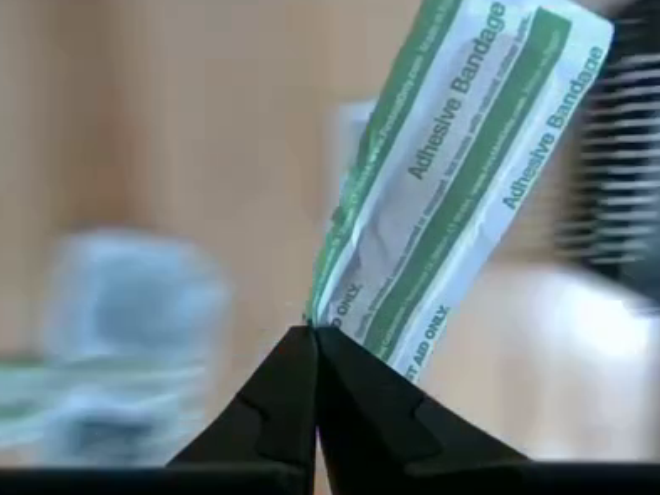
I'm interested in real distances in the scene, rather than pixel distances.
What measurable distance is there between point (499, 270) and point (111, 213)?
0.609ft

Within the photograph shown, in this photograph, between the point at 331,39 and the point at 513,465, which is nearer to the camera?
the point at 513,465

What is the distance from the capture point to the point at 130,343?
19.9 cm

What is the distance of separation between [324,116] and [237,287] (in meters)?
0.078

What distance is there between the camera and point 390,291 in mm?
119

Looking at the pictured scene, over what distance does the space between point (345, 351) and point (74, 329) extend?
137 millimetres

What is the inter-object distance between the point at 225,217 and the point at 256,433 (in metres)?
0.155

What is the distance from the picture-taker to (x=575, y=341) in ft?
1.024

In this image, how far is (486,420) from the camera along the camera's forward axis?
292 millimetres

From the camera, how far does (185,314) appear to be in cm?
20.9

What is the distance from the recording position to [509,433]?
302 mm

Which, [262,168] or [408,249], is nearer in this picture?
[408,249]

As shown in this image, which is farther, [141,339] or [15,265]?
[141,339]

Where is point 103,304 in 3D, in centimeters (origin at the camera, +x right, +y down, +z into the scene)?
(-8.4, 2.1, 19.2)

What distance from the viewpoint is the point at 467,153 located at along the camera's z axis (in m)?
0.117

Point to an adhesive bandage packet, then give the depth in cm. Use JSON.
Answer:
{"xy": [447, 170], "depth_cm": 11.7}

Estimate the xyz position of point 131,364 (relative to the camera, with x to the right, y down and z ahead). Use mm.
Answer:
(-76, 45, 201)

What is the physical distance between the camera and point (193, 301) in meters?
0.209
